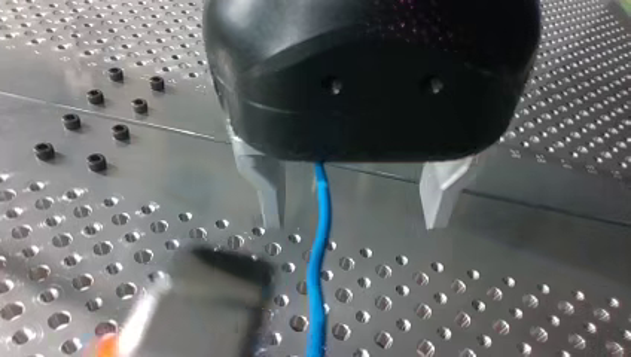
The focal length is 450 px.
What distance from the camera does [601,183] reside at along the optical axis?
0.334 meters

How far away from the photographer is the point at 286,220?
0.842 feet

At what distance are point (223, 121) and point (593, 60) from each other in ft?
1.381

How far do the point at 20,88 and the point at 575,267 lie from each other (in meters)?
0.369

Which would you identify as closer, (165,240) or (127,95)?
(165,240)

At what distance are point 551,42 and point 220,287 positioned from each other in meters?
0.482

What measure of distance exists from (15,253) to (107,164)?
0.071 m

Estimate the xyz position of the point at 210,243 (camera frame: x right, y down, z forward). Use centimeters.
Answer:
(-5.7, 2.9, 23.7)

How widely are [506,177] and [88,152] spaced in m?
0.274

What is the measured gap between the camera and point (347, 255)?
0.246 metres

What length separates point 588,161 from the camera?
0.352 m

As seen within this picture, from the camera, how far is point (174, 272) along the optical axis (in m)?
0.220

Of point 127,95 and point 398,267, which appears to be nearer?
point 398,267

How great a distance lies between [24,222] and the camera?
0.744 feet

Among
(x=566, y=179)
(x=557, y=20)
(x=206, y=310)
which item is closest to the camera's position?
(x=206, y=310)

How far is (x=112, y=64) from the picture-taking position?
0.339 meters

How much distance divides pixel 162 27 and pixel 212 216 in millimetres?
223

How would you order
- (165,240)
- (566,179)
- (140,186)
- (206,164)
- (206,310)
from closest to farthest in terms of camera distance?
(206,310) → (165,240) → (140,186) → (206,164) → (566,179)

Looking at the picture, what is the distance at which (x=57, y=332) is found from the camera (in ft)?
0.625

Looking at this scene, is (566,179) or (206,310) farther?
(566,179)

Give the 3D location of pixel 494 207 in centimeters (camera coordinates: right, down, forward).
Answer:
(11.4, 1.2, 29.5)

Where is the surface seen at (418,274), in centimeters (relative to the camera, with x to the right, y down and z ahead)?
(5.4, 4.7, 24.6)

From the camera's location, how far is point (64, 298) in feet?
0.662
